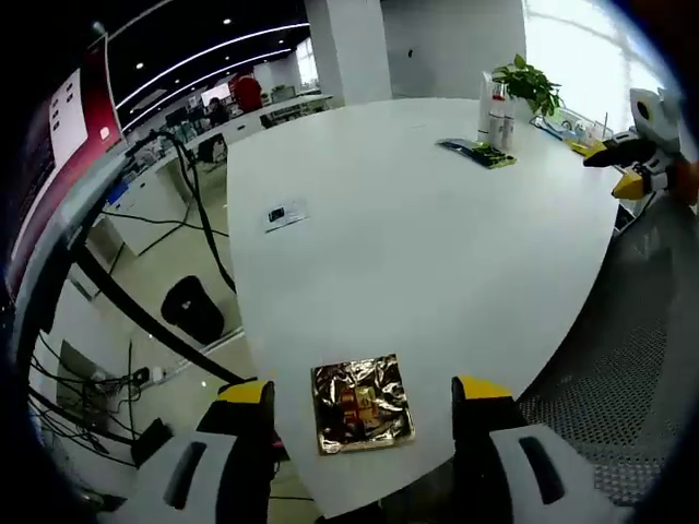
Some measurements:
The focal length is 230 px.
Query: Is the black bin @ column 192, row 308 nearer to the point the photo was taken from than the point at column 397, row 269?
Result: no
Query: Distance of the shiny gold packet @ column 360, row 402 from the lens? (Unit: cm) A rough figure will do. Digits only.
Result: 13
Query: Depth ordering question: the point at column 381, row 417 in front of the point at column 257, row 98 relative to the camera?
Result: yes
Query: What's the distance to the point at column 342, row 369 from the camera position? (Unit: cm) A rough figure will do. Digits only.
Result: 15
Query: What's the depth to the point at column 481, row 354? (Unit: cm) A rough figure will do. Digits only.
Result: 14
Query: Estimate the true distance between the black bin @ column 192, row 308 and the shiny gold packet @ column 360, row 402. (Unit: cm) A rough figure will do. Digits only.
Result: 105
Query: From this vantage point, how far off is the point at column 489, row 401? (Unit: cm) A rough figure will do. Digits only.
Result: 8
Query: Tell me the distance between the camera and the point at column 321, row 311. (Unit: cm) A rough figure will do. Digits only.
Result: 18
